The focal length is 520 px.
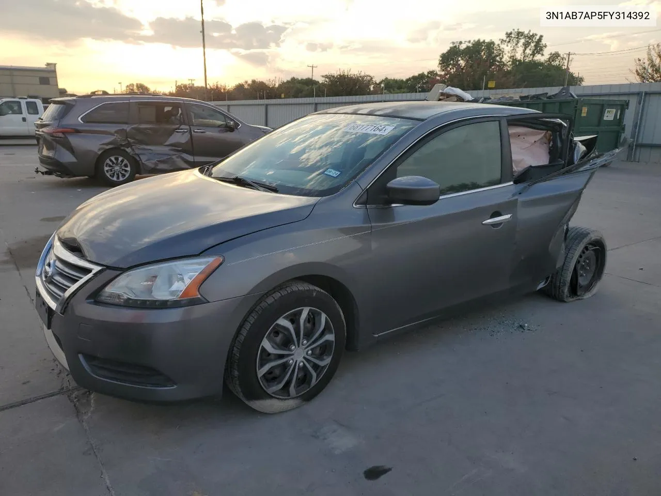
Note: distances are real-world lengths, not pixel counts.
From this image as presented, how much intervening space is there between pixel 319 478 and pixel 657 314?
134 inches

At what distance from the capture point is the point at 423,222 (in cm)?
315

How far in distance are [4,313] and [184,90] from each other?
6639 centimetres

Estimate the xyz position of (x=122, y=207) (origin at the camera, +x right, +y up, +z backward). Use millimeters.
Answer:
(-1177, 226, -2951)

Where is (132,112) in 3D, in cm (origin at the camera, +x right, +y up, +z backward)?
(-367, 252, -970)

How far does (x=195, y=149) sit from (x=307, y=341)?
8200mm

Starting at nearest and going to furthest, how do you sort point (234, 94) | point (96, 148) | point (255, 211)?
point (255, 211) → point (96, 148) → point (234, 94)

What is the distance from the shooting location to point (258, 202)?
2.86 m

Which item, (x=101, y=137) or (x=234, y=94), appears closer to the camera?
(x=101, y=137)

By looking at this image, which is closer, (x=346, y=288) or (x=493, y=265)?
(x=346, y=288)

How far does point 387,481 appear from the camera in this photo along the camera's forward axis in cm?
233

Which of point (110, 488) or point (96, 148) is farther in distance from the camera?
point (96, 148)

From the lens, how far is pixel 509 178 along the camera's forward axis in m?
3.71

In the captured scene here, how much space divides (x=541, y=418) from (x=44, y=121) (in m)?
9.76

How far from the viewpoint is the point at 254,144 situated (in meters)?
4.07

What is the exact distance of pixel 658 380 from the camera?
10.8 feet

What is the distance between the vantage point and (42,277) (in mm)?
2857

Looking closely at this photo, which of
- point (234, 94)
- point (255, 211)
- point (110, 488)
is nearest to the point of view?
point (110, 488)

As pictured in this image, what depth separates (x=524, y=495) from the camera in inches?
89.7

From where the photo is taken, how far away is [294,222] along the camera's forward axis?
268cm

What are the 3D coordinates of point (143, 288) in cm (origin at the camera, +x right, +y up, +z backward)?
(-84, -18, -235)

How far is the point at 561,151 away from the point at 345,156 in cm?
212

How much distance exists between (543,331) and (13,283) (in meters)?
4.49
